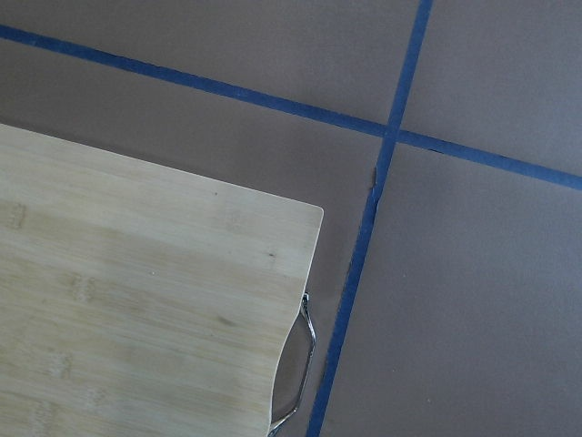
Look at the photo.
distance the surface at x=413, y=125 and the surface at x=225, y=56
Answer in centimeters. 15.8 cm
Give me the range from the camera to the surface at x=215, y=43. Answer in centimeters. 33.2 cm
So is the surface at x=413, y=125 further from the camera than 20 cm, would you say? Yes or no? yes
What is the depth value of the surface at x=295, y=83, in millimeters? 331 mm
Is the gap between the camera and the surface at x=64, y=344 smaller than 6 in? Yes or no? no
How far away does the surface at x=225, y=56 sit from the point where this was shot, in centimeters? 33.1 cm
